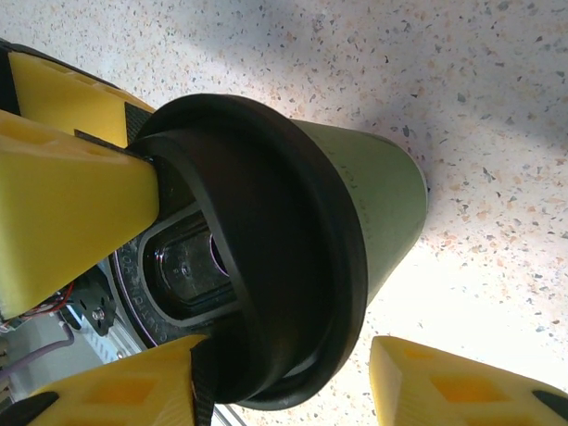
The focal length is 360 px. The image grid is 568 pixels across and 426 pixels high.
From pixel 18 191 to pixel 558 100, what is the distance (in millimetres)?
169

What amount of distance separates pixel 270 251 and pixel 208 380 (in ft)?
0.119

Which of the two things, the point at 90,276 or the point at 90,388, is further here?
the point at 90,276

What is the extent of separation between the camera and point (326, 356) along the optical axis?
0.084 metres

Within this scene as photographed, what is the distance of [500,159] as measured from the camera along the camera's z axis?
0.148 metres

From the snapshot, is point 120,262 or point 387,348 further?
point 120,262

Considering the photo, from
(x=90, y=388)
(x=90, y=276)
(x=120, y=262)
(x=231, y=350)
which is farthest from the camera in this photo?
(x=90, y=276)

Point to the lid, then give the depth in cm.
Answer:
(268,269), 7.3 cm

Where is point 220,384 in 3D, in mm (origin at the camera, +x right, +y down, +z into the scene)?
(-16, 43, 90)

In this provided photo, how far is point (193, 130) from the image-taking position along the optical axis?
0.088 meters

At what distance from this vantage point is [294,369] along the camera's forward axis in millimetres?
89

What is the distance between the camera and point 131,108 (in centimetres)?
13.9

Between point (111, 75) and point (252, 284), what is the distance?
30.1 centimetres

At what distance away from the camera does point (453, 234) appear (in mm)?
165

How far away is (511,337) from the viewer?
158mm

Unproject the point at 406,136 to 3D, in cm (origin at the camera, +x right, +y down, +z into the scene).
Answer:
(5.7, -3.6, 16.9)

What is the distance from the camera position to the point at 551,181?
139 millimetres

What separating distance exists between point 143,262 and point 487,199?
0.138 m
